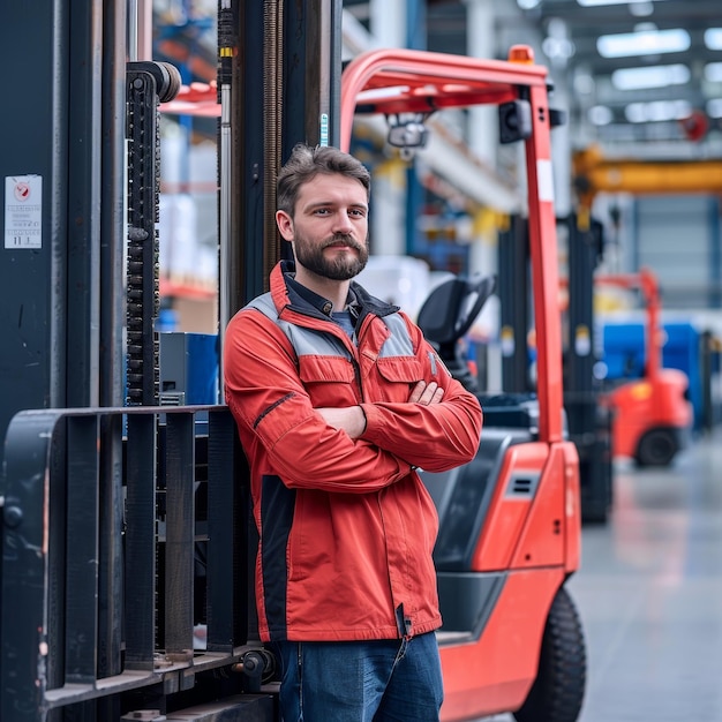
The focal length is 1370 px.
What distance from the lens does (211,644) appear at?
2984 mm

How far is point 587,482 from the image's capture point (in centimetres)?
1237

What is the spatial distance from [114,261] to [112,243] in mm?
37

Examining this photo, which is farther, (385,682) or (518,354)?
(518,354)

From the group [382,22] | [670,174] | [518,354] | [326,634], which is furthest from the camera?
[670,174]

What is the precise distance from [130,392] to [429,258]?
18.9 meters

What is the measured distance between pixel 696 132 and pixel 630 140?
1256 centimetres

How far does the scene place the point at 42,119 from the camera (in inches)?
107

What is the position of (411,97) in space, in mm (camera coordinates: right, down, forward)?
(185, -972, 5059)

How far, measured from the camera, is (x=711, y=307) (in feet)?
150

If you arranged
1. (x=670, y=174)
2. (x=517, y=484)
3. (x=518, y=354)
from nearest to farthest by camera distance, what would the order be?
(x=517, y=484) < (x=518, y=354) < (x=670, y=174)

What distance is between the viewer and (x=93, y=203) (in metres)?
2.76

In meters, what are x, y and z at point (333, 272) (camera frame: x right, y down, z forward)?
(-0.06, -0.18, 2.82)

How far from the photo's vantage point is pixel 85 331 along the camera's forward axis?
275 cm

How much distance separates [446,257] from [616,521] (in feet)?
37.2

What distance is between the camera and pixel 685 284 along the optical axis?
150 ft

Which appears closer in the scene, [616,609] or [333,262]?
[333,262]

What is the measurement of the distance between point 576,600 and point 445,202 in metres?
18.8

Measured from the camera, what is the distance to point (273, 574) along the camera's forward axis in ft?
8.98

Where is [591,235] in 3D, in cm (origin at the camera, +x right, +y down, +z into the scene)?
(159, -86, 948)

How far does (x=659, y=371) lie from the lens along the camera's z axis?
63.1 ft

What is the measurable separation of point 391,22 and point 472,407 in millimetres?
13406
